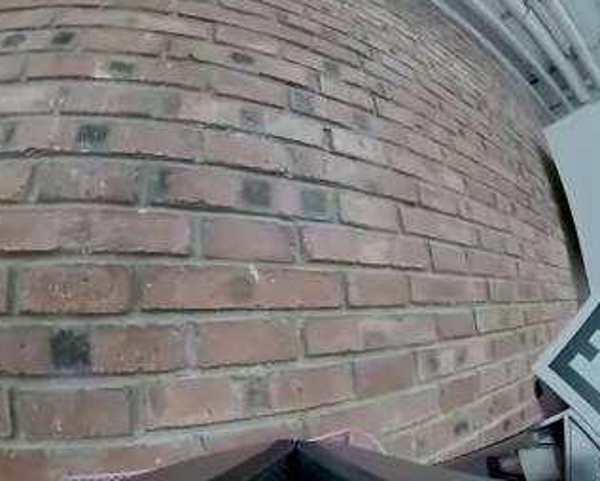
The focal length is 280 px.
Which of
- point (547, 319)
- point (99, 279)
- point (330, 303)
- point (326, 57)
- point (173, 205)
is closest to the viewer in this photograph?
point (99, 279)

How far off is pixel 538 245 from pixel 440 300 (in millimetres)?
584

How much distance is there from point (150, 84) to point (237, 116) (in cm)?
12.2

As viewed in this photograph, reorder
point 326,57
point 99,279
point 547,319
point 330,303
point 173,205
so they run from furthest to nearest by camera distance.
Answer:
point 547,319 → point 326,57 → point 330,303 → point 173,205 → point 99,279

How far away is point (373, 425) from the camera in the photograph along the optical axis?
12.34 inches

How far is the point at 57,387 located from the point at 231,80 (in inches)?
17.02

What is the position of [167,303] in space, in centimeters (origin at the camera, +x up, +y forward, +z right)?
(-6.0, 26.5, -13.3)

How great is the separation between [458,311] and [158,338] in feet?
1.545

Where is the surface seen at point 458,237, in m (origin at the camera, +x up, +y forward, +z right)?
(0.014, 0.519, 0.308)

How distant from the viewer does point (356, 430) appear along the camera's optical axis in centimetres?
30.1

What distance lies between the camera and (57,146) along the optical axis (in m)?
0.265

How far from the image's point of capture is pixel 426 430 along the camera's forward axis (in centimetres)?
34.7

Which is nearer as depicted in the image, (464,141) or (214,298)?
(214,298)

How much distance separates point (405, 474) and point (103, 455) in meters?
0.281

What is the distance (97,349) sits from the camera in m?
0.221

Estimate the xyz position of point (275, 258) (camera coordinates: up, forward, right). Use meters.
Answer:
(-0.021, 0.333, -0.029)

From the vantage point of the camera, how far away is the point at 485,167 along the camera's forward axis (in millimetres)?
683

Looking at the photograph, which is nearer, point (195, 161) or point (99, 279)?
point (99, 279)

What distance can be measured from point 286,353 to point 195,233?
16.6 cm

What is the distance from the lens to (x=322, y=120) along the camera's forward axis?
44.8 centimetres

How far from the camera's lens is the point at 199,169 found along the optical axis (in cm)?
32.9

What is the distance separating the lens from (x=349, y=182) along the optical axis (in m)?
0.427

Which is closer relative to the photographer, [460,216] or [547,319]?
[460,216]
